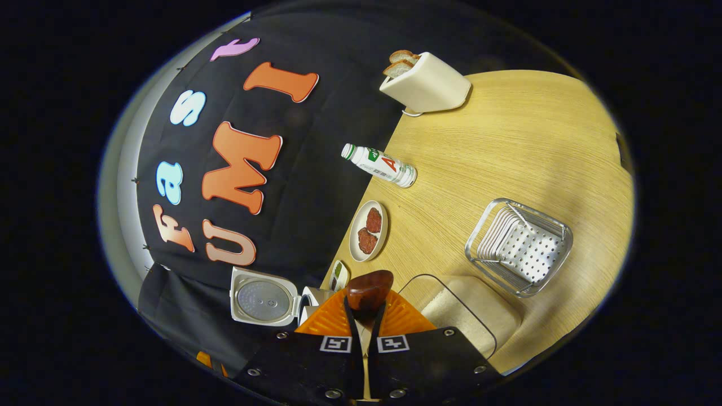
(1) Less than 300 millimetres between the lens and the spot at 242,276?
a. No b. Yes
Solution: a. No
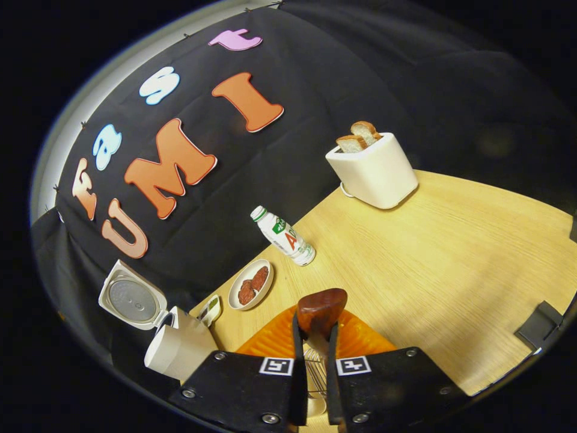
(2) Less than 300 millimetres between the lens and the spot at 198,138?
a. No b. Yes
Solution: a. No
